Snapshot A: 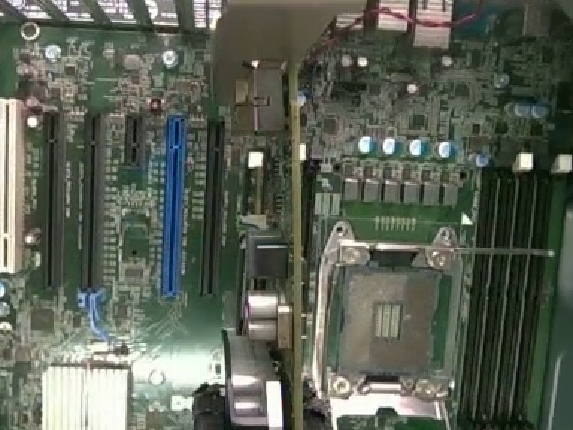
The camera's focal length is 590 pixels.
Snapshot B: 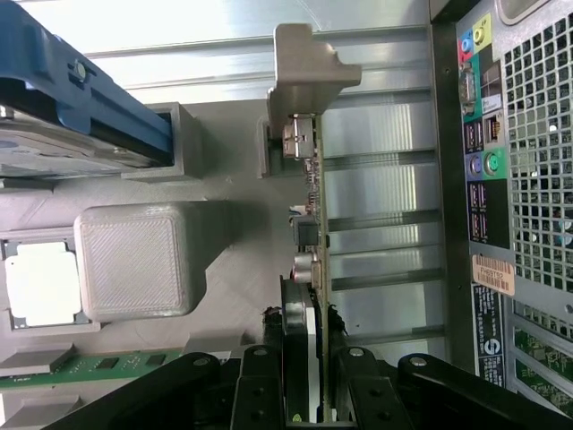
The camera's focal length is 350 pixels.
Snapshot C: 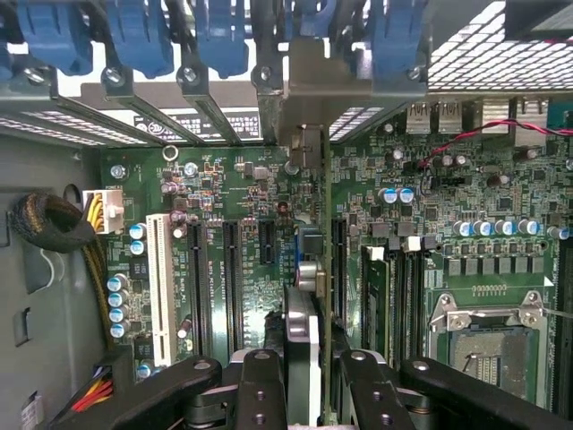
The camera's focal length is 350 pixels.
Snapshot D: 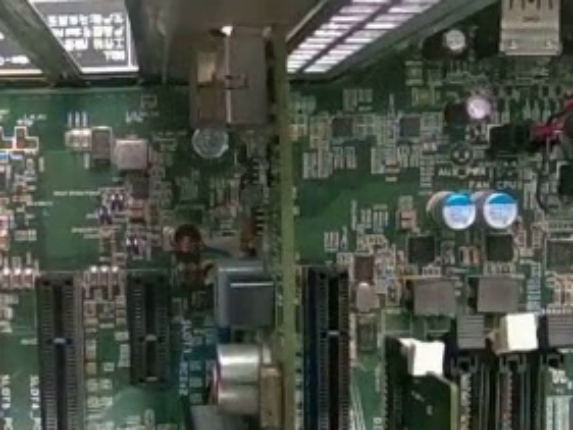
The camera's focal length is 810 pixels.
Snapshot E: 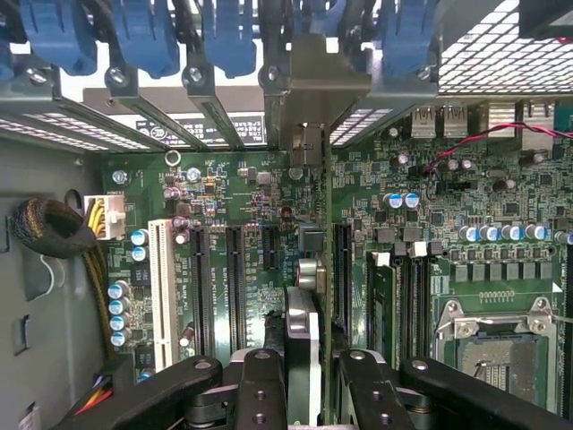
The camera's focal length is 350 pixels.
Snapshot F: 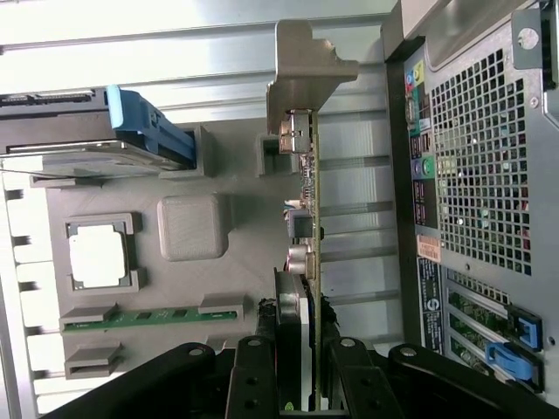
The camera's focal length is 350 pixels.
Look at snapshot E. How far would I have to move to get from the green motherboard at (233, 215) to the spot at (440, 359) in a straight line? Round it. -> 15 centimeters or so.
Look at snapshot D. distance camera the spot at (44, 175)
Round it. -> Its depth is about 18 centimeters.
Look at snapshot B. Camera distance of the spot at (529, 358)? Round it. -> Somewhere near 20 centimeters.
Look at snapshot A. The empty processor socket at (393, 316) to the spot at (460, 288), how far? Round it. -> Straight line: 4 centimeters.
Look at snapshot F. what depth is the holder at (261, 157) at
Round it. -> Its depth is about 25 centimeters.
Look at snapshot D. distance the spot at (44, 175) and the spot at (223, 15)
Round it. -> About 8 centimeters, straight-line.
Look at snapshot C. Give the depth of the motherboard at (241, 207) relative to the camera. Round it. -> Roughly 21 centimeters.
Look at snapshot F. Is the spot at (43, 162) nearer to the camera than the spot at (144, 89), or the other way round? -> Looks like the spot at (43, 162).
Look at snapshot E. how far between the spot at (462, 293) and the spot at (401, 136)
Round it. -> Approximately 10 centimeters.
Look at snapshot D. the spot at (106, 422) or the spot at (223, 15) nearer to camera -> the spot at (223, 15)
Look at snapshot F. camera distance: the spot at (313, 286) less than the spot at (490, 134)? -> Yes
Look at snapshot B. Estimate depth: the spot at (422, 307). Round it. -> The spot at (422, 307) sits about 24 centimeters away.
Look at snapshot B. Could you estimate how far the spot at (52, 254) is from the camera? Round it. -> About 21 centimeters from the camera.
